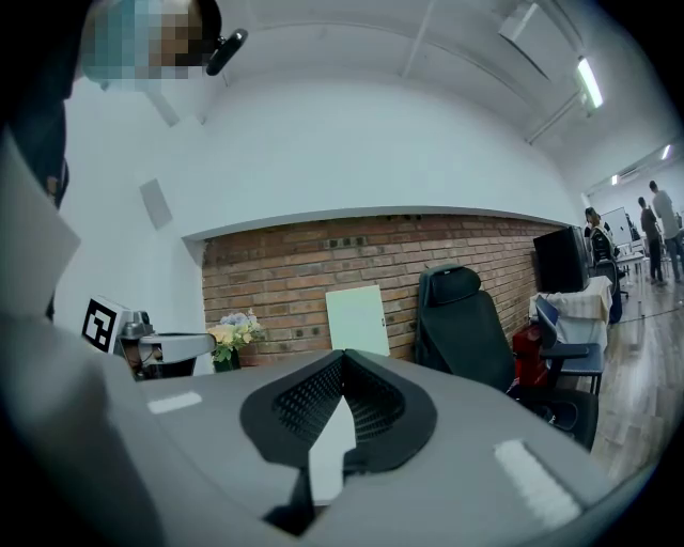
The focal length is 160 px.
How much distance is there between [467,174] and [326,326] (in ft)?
4.087

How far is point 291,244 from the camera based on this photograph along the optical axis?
2.547ft

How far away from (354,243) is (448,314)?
22.01 inches

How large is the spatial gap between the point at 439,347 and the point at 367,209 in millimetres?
662

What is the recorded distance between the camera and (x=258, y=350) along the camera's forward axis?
0.674 m

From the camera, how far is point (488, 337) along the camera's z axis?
59.0 centimetres

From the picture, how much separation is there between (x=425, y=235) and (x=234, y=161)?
1117 millimetres

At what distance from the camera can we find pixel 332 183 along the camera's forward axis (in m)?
0.681

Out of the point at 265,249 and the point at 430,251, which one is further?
the point at 430,251

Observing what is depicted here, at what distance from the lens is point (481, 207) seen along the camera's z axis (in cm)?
77.5

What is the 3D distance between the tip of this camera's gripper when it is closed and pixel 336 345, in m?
0.612

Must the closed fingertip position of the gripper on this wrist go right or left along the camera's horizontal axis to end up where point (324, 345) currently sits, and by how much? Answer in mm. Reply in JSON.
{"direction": "left", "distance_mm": 92}

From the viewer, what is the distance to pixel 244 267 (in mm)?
734

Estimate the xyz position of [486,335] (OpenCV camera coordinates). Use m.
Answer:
(0.673, 0.310, 0.593)

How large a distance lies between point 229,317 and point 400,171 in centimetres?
108.0

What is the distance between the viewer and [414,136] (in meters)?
0.795

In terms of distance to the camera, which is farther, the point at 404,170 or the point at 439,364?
the point at 404,170

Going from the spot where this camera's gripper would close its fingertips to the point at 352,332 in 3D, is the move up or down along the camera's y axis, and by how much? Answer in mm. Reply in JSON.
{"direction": "down", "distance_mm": 213}

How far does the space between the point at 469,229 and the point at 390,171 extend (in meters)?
0.666

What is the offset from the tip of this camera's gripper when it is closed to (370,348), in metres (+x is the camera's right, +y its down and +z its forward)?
(0.115, 0.287, 0.554)

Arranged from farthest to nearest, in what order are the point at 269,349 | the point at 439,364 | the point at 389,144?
the point at 389,144, the point at 269,349, the point at 439,364

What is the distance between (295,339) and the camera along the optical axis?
70.4cm

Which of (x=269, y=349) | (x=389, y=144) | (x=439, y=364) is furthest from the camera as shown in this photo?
(x=389, y=144)

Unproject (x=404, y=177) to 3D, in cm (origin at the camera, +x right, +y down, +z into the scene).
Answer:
(30.0, -47.5, 73.0)

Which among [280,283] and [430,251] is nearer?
[280,283]

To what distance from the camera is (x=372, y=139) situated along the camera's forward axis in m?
0.749

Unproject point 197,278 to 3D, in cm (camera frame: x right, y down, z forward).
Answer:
(-77.9, 3.8, 67.1)
